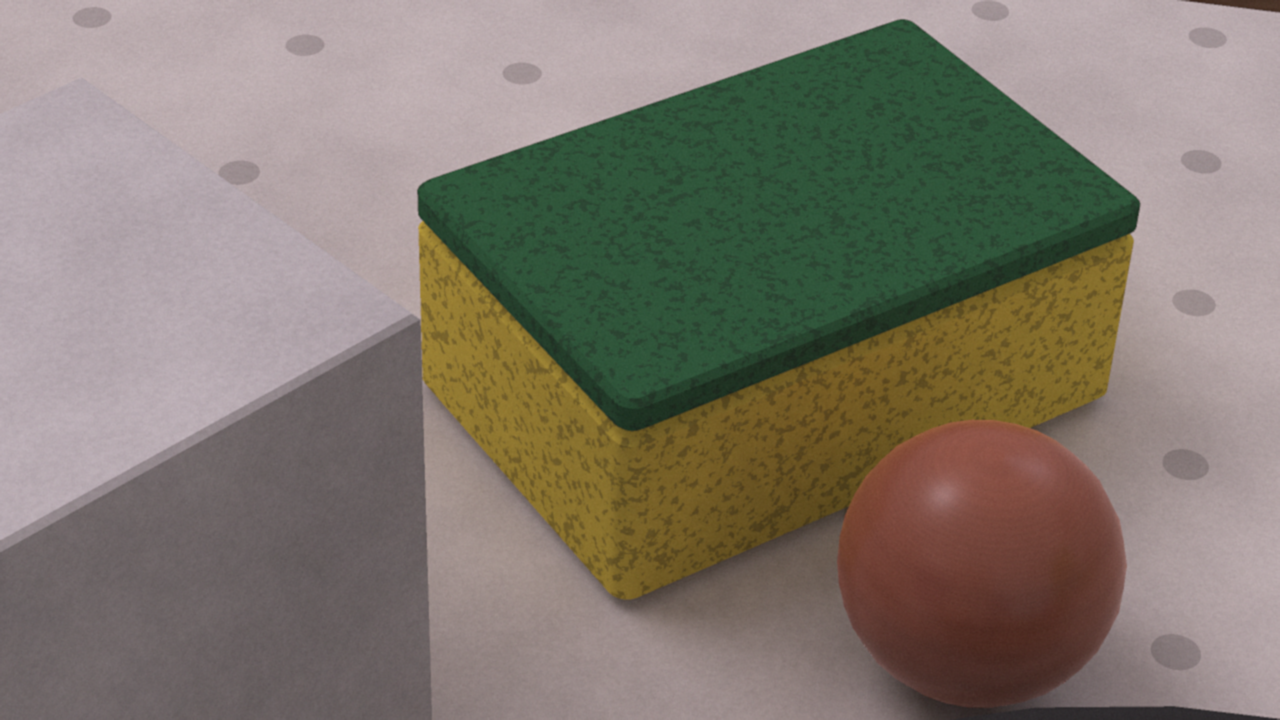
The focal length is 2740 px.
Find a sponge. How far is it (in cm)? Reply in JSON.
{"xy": [764, 296], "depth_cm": 39.4}
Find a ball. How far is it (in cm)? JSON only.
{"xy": [981, 563], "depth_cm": 36.1}
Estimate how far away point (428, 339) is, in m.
0.427
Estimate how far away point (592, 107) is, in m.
0.499
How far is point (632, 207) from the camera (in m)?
0.409
